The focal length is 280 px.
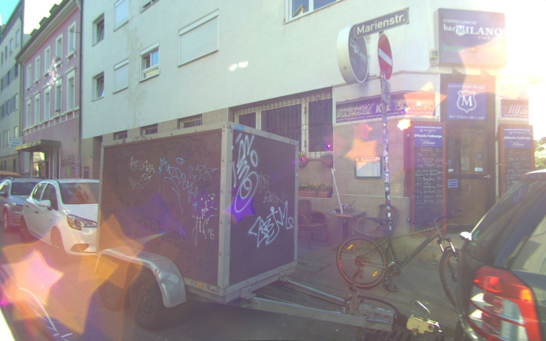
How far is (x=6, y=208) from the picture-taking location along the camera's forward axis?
7.67m

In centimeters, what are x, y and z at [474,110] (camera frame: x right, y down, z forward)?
(392, -109, 542)

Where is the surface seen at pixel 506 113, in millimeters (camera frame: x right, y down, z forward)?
(4528, -1035, 5396)

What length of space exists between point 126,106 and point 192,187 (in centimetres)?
1108

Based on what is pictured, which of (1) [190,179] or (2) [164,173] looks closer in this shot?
(1) [190,179]

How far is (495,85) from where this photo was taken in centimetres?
538

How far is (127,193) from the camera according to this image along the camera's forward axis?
3481 millimetres

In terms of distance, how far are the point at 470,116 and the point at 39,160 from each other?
2493 centimetres

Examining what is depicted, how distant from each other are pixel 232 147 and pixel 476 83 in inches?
209

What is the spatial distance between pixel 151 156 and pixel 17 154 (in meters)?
28.9

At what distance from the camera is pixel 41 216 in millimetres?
5473

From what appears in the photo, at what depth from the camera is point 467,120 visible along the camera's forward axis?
5.36 metres

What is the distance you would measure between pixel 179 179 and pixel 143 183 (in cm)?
62

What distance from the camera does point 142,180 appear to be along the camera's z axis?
3.33m

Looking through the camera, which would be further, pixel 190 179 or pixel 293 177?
pixel 293 177

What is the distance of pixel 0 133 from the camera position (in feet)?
97.3

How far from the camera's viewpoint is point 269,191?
10.1 ft

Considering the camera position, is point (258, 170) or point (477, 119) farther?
point (477, 119)

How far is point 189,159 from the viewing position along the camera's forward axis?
2.85 m

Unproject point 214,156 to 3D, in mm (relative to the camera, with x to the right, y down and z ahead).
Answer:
(-506, -117, 2647)

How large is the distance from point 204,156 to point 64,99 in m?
19.0

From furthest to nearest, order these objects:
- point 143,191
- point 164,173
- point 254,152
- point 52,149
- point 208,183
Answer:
point 52,149
point 143,191
point 164,173
point 254,152
point 208,183

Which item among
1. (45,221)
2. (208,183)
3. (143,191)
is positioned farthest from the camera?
(45,221)
